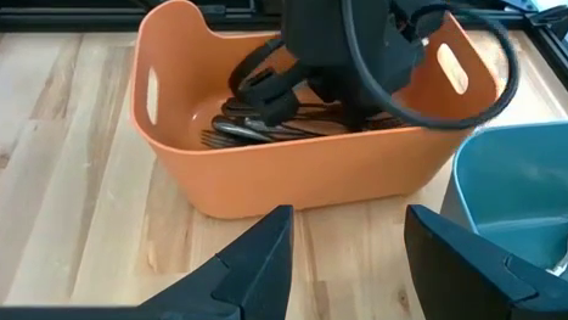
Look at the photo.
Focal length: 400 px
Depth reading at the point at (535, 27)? About 20.7 in.
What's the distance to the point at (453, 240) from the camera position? Estimated at 3.2 in.
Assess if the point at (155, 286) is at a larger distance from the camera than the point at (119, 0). no
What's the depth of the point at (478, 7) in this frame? I'd say 22.5 in.
